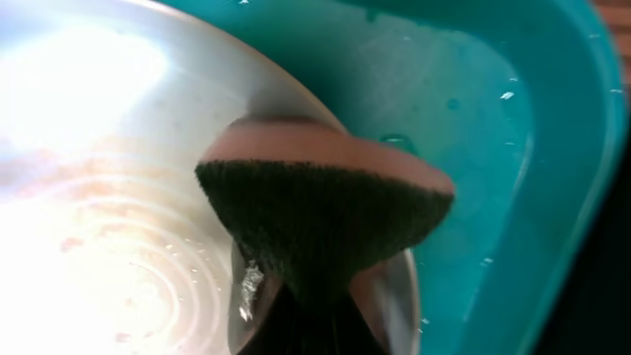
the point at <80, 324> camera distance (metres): 0.112
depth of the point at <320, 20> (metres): 0.090
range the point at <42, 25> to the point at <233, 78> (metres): 0.054
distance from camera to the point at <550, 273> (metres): 0.097
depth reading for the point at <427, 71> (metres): 0.094
